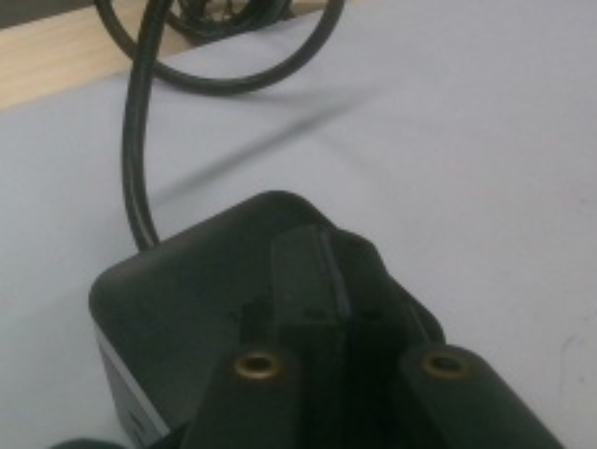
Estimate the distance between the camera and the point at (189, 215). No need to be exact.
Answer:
209 millimeters
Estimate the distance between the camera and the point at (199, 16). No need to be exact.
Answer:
318 millimeters
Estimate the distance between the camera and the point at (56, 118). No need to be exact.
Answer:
235 millimeters
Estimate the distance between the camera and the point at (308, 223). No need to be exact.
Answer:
126 millimeters
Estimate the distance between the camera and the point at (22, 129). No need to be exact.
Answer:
229 millimeters
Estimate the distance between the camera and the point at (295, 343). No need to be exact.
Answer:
81 millimeters
